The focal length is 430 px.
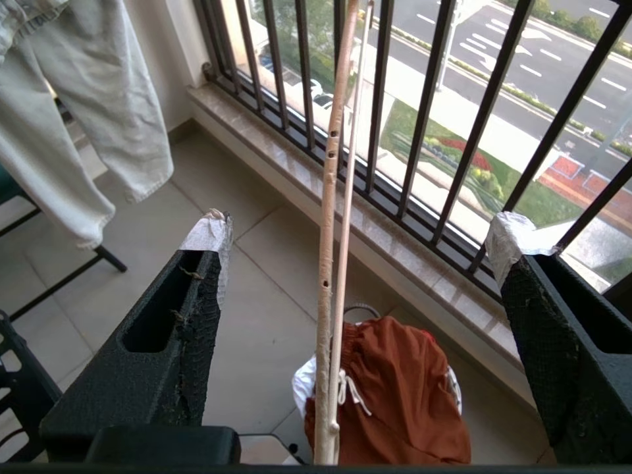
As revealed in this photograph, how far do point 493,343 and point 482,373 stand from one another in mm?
253

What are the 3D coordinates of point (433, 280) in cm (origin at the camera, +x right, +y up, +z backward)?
(32.4, -11.9, -115.8)

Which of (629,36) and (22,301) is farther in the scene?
(22,301)

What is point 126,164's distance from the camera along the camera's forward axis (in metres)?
1.138

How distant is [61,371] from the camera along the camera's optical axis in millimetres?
1434

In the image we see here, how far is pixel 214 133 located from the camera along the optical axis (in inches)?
69.53

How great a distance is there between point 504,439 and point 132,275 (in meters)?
1.348

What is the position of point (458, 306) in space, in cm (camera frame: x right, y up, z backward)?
(37.9, -18.3, -111.6)

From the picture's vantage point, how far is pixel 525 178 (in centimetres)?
79.0

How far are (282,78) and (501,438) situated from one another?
1.217m

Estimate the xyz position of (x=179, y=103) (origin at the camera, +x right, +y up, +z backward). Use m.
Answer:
(-0.555, 0.546, -1.759)

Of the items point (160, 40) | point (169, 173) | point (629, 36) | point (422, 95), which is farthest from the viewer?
point (160, 40)

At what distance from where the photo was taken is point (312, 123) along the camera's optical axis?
50.44 inches

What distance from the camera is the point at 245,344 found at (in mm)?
1408

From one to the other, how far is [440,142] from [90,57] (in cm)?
75.6

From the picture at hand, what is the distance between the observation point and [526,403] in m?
1.171

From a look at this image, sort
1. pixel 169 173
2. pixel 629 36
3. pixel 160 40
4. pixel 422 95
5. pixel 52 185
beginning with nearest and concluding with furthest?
pixel 629 36, pixel 422 95, pixel 52 185, pixel 169 173, pixel 160 40

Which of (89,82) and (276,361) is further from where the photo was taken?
(276,361)

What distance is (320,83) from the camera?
45.03 inches

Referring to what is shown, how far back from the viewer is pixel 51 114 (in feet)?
2.889

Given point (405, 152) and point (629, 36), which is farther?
point (405, 152)

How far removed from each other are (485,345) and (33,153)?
1196 millimetres

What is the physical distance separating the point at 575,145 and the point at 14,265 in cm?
188.7
